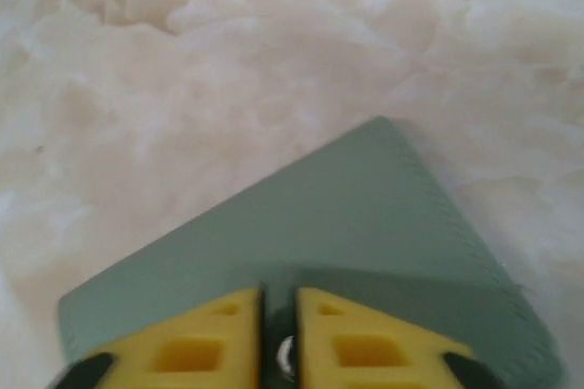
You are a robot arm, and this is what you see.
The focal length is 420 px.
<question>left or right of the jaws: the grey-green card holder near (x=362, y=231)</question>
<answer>Measured against the claw, the grey-green card holder near (x=362, y=231) lies right.</answer>
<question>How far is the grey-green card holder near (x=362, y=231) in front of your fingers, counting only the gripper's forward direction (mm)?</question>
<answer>In the pointing direction, the distance still to close between the jaws and the grey-green card holder near (x=362, y=231) is 13 mm.</answer>
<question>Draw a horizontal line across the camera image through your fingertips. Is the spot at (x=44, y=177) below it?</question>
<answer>No.</answer>
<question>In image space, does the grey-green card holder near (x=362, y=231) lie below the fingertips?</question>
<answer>No.</answer>
